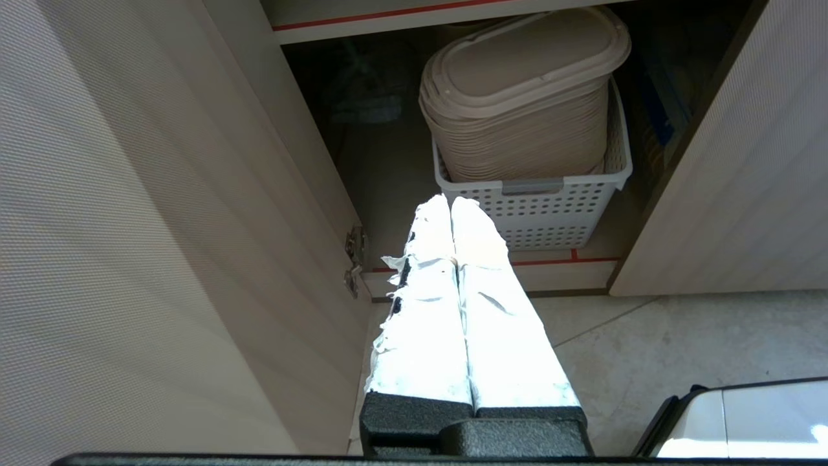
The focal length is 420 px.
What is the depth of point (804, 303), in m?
0.681
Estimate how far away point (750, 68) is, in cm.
31.9
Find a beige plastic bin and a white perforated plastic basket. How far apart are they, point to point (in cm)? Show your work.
Beige plastic bin: pixel (513, 86), depth ≈ 47.7 cm
White perforated plastic basket: pixel (544, 212), depth ≈ 62.4 cm
Difference in the image plane ≈ 15.9 cm
Depth difference = 62.4 - 47.7 = 14.7 cm
Straight-line distance = sqrt(difference in the image plane^2 + depth difference^2) = sqrt(15.9^2 + 14.7^2) = 21.7 cm
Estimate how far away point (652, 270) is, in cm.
61.2
